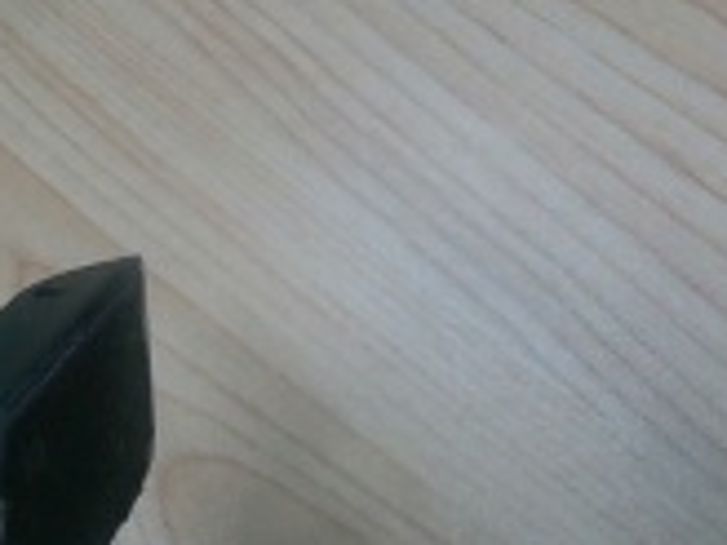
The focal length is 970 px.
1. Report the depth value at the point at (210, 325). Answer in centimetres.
14.1 centimetres.
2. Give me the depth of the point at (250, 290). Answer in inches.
5.7 inches.
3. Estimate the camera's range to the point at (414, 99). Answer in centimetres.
16.2 centimetres.
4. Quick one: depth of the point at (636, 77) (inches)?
6.2 inches.
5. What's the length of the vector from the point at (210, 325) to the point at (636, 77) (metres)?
0.079 metres.
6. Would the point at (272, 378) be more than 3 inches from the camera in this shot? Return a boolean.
True
